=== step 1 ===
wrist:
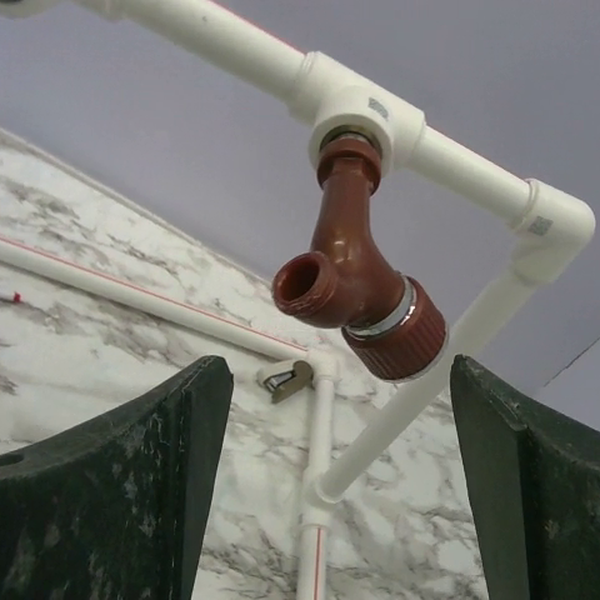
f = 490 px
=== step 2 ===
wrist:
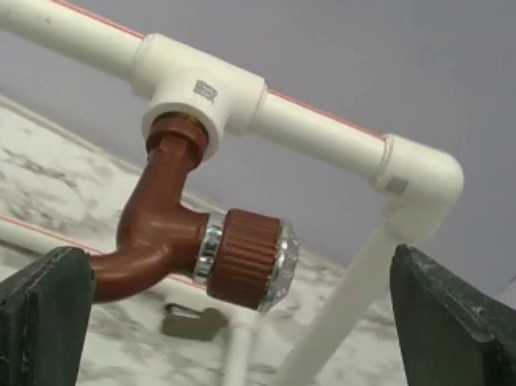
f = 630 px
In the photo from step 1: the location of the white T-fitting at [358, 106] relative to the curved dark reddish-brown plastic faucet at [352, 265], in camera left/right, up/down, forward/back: 2 millimetres right, 71 millimetres up and 52 millimetres forward
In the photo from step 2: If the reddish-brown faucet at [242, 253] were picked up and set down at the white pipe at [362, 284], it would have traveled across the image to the right.
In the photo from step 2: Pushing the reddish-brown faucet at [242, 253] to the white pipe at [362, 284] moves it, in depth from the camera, farther
